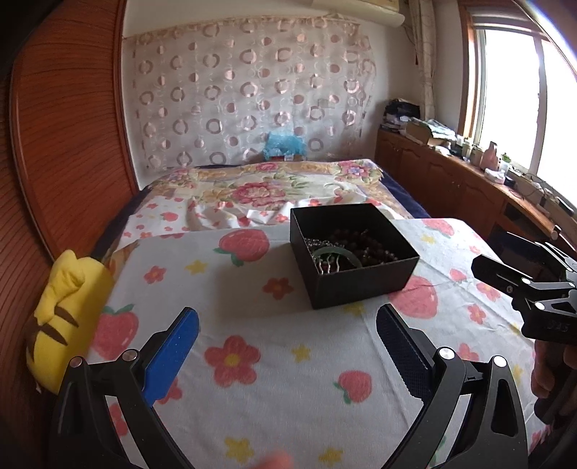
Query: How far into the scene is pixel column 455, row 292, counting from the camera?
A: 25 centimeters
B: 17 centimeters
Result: A
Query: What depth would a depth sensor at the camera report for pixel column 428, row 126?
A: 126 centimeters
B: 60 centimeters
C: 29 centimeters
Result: A
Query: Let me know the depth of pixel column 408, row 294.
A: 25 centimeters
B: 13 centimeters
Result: A
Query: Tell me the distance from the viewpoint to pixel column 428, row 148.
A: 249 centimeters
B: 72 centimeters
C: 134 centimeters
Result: C
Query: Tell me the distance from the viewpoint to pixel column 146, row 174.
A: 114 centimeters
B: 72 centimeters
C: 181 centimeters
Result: C
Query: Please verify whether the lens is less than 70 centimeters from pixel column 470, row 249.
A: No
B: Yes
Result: B
